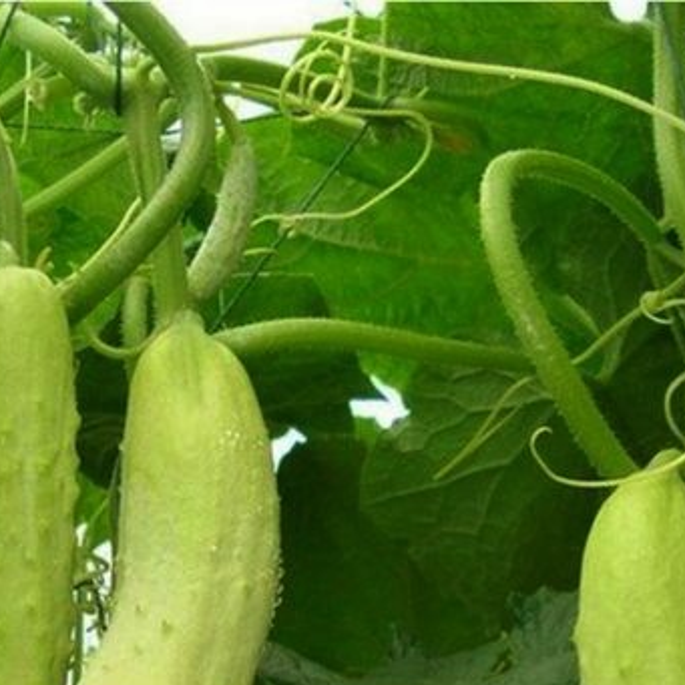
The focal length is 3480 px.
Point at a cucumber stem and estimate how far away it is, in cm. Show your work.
Position in the image: (531, 304)
Edge pixels: (523, 151), (607, 477)
Size in the image = √((607 - 523)² + (477 - 151)²) = 337 px
Actual size ≈ 9.9 cm
Distance = focal length × actual size / size in the image = 3480 × 9.9 / 337 = 102.2 cm
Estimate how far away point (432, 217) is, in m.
1.328
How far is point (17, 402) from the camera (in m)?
0.972
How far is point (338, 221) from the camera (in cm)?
134.5
